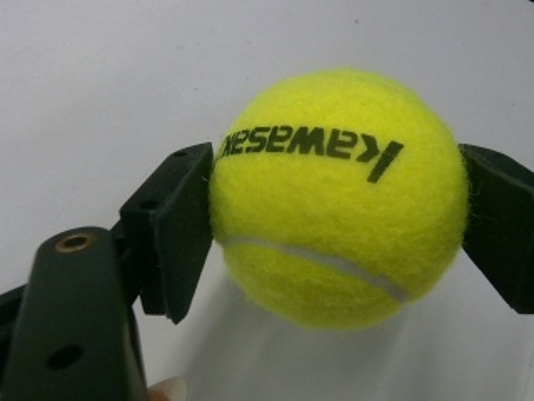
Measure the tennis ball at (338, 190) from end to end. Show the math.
True size ≈ 6.4 cm
Endpoints: (338, 71), (338, 328)
Apparent size = 328 - 71 = 257 px
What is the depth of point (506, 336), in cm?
14.7
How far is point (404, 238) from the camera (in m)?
0.078
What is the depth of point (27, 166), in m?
0.143
